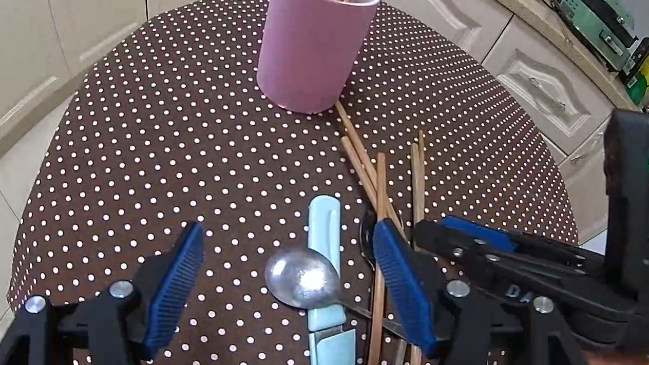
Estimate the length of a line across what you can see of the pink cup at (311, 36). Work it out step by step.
Real size ≈ 7.5 cm
Opposite edges: (265, 22), (358, 51)
Size in the image = √((358 - 265)² + (51 - 22)²) = 97 px
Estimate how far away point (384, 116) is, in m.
0.30
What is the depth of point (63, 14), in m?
0.82
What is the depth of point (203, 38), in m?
0.31
